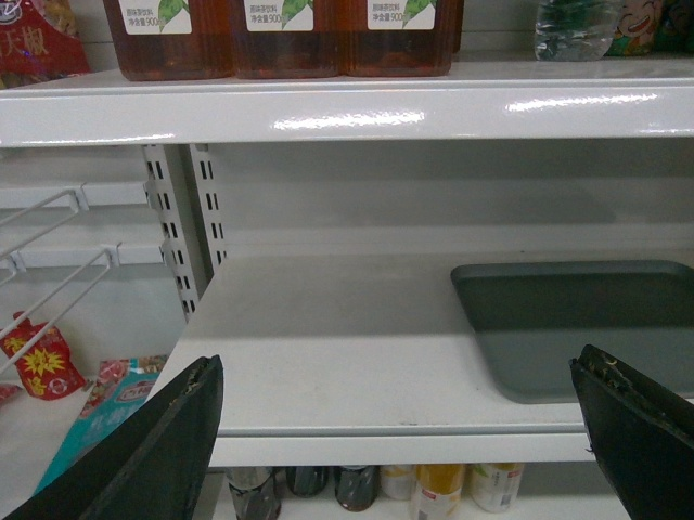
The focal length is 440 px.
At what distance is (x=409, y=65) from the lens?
0.863ft

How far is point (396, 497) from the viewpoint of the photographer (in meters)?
0.63

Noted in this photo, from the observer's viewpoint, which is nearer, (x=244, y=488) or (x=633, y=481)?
(x=633, y=481)

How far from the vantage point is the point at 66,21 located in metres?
0.46

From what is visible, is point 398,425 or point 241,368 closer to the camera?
point 398,425

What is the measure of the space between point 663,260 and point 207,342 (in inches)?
24.65

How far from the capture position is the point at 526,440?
392mm

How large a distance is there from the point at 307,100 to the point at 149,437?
0.19 m

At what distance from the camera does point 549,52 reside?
37.6 centimetres

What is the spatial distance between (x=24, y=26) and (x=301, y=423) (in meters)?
0.50

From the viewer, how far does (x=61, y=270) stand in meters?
0.67

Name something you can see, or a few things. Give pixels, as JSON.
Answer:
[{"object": "tray", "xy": [574, 320]}]

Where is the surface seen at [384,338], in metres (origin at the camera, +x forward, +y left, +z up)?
(0.511, -0.032, -0.079)

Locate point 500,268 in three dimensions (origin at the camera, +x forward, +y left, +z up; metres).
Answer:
(0.623, -0.204, 0.003)

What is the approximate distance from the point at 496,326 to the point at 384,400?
0.575ft

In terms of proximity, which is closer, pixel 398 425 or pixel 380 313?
pixel 398 425

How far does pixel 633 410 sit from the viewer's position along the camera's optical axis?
0.08 meters

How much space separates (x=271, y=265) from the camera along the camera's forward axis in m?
0.67
